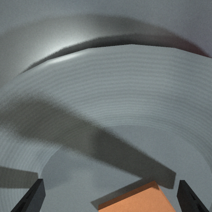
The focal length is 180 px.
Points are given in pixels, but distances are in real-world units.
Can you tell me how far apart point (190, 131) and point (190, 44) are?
0.06m

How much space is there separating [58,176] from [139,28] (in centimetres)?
12.4

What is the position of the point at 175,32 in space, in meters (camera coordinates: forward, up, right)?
(0.108, 0.044, 0.041)

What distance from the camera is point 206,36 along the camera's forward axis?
10.8cm

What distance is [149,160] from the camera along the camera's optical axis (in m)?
0.14

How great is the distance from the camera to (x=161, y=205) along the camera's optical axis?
150mm

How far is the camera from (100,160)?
14.1 centimetres

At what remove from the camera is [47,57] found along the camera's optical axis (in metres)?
0.12

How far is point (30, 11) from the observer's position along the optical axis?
0.11 m

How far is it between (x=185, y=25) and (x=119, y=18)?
0.127 feet

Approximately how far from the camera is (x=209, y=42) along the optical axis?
0.11 m

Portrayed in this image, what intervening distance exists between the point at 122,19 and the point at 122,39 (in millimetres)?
11

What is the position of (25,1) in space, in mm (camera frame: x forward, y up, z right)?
(105, 58, -45)

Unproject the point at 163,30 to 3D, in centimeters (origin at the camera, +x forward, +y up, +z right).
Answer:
(10.8, 4.5, 3.4)

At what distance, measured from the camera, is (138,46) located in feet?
0.31

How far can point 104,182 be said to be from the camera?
149mm
